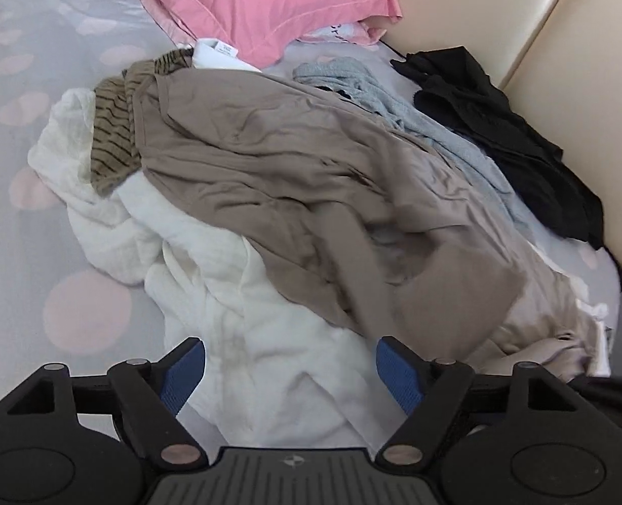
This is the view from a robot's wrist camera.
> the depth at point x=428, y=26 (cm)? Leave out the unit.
65.9
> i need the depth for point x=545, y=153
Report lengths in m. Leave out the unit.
0.531
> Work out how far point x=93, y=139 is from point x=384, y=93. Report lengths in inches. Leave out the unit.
14.9
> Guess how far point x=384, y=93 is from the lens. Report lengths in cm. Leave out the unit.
48.9
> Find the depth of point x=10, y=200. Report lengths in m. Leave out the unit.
0.258
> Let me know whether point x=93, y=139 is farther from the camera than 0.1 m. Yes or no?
yes
